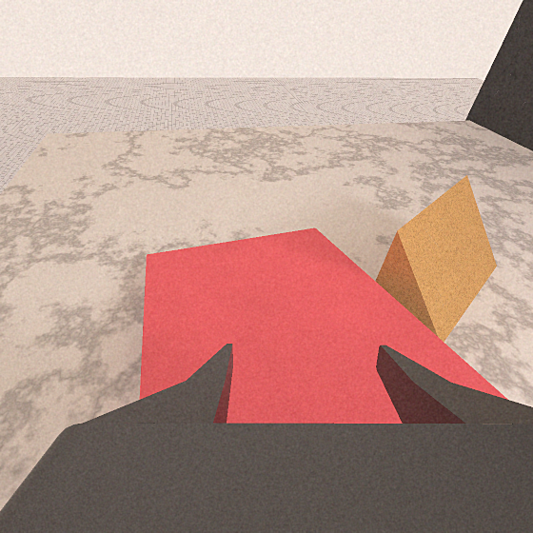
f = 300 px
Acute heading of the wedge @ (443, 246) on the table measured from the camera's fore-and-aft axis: 44 degrees
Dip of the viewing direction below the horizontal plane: 44 degrees
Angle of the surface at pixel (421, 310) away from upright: 0 degrees
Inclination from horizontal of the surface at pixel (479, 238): 48 degrees
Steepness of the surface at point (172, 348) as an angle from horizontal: 13 degrees
